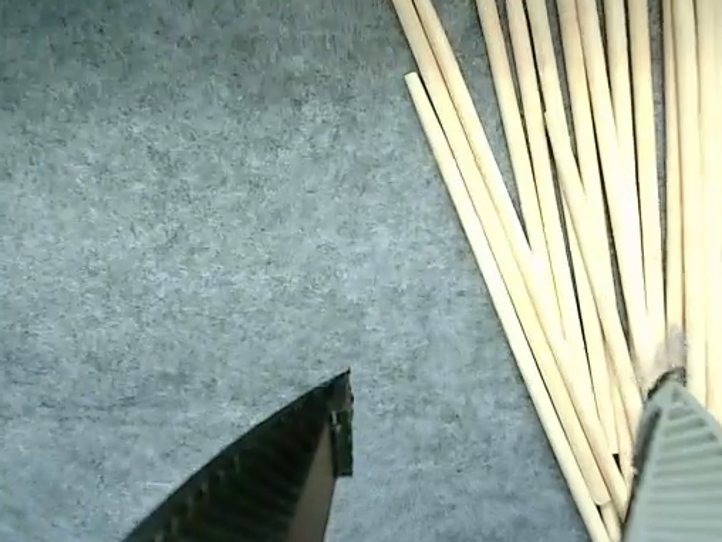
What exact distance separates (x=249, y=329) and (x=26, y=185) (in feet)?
0.278

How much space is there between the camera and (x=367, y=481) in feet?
0.713

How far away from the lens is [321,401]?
0.125m

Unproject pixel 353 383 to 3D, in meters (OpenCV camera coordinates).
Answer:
(-0.003, 0.037, 0.212)

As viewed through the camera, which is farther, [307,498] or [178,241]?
[178,241]

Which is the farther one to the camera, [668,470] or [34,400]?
[34,400]

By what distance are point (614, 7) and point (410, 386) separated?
0.425 feet

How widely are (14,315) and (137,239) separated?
5.1cm

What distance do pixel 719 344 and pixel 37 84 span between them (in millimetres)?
229

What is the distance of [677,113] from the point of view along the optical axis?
7.46 inches

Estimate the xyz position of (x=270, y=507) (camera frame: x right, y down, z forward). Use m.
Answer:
(-0.013, 0.035, 0.095)

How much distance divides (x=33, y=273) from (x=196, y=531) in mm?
158

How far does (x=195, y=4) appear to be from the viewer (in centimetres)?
20.0

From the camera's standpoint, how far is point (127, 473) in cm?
22.5

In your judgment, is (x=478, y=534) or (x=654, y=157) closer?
(x=654, y=157)

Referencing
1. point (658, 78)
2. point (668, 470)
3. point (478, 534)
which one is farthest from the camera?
point (478, 534)

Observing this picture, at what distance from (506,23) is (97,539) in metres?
0.221

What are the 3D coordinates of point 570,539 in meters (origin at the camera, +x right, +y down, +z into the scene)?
(0.072, 0.092, 0.214)

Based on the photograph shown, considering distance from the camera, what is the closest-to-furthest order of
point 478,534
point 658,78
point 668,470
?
point 668,470 → point 658,78 → point 478,534

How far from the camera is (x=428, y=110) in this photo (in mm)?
196

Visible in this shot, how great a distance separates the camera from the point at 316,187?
0.203 metres

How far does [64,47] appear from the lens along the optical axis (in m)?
0.206

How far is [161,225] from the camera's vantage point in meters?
0.210
